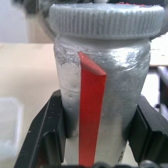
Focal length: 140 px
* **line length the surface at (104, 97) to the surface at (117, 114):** 12 millimeters
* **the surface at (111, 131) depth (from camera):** 67 millimeters
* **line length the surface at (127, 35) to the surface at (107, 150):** 60 millimeters
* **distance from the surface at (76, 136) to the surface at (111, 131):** 19 millimeters
